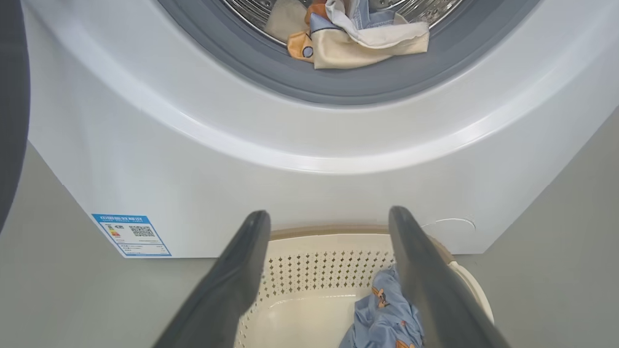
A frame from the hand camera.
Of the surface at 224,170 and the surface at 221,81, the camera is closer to the surface at 221,81.
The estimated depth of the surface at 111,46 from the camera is 24.4 centimeters.
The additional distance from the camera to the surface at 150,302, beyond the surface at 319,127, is 12.8 centimeters.
